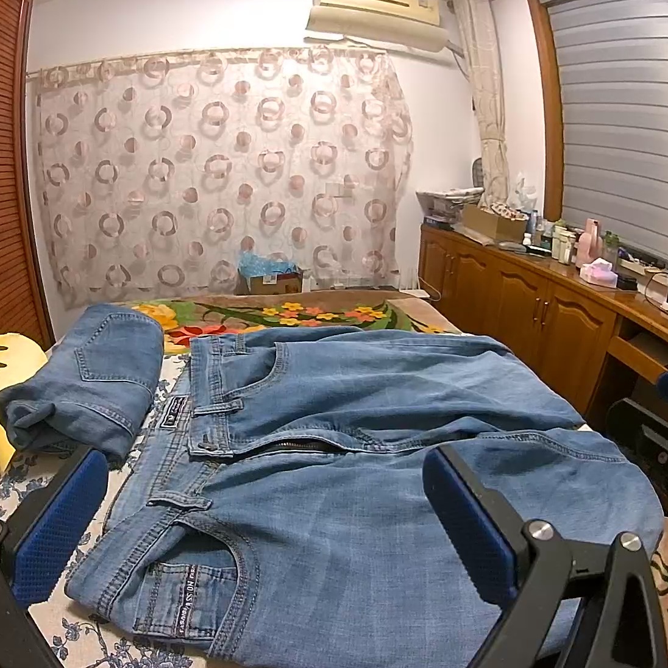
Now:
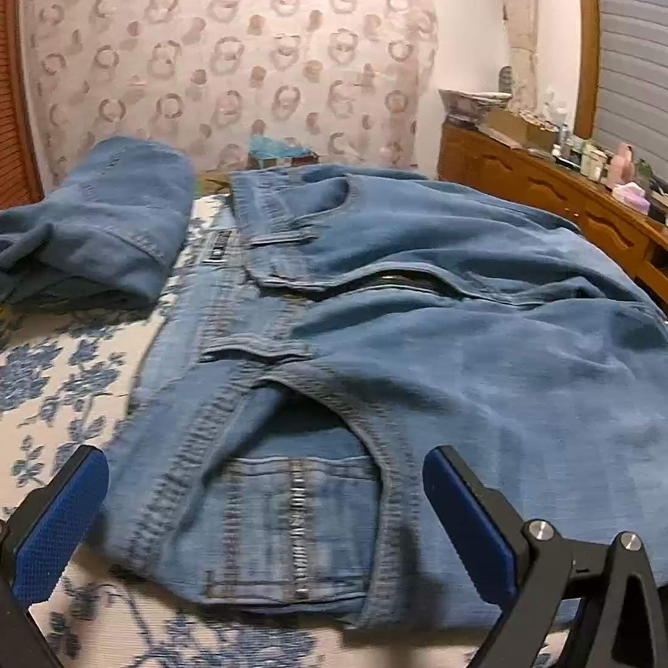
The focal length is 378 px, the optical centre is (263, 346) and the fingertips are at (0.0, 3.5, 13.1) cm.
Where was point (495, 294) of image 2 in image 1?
[377, 445]
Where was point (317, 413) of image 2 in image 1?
[212, 540]
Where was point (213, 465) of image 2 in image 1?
[144, 565]
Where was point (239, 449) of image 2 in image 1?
[162, 558]
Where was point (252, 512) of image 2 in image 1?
[165, 591]
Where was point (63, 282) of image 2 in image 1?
[64, 441]
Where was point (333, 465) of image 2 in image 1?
[214, 571]
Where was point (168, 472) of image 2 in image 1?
[120, 567]
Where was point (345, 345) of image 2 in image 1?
[230, 501]
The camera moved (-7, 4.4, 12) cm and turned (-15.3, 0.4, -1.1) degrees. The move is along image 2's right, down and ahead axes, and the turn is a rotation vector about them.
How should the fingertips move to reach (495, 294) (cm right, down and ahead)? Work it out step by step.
Match in image 1: (377, 445)
Lens distortion: too large to triangulate
Estimated depth: about 25.4 cm
Right of the camera: about 18.2 cm
Down from the camera: about -4.1 cm
Offset = (right, down, depth) - fingertips = (18.2, -4.1, 25.4) - (0.0, 3.5, 13.1) = (18.2, -7.6, 12.3) cm
Between the fingers? no
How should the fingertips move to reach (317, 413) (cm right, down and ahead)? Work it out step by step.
Match in image 1: (212, 540)
Lens distortion: too large to triangulate
Estimated depth: about 17.4 cm
Right of the camera = (x - centre x) * depth / focal length = (317 - 263) * 17.4 / 378 = 2.5 cm
Down from the camera = (y - centre y) * depth / focal length = (413 - 346) * 17.4 / 378 = 3.1 cm
Offset = (right, down, depth) - fingertips = (2.5, 3.1, 17.4) - (0.0, 3.5, 13.1) = (2.5, -0.4, 4.3) cm
Between the fingers? no
